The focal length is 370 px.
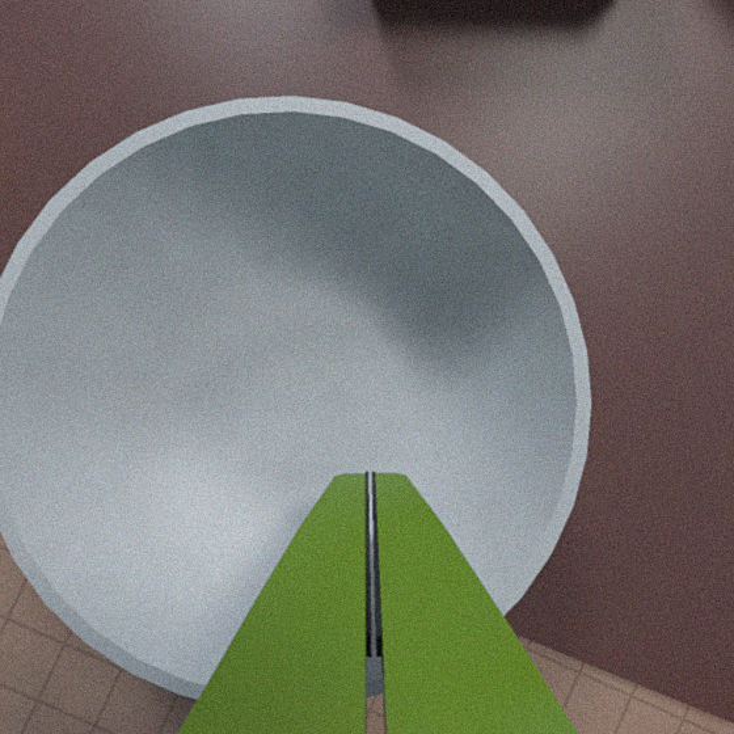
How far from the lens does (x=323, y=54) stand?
0.107m

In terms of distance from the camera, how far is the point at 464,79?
0.108m

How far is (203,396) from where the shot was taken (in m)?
0.101

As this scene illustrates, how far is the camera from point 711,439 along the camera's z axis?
110 millimetres

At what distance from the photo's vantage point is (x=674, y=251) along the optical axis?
0.110 metres

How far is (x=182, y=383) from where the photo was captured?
0.100 m

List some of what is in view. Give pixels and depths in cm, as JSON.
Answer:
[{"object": "bowl", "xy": [274, 370], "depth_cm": 10.2}]

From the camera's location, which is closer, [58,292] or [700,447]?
[58,292]

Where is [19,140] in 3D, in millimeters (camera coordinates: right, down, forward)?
(-97, -63, 104)

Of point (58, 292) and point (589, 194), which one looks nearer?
point (58, 292)

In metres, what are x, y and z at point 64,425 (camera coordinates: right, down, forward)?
(-0.067, 0.013, 0.082)

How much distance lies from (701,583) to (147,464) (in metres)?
0.160

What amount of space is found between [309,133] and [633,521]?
0.134 m

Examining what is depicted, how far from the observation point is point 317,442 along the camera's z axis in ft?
0.335

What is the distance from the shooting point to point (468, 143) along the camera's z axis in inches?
4.25

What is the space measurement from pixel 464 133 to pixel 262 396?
0.095m
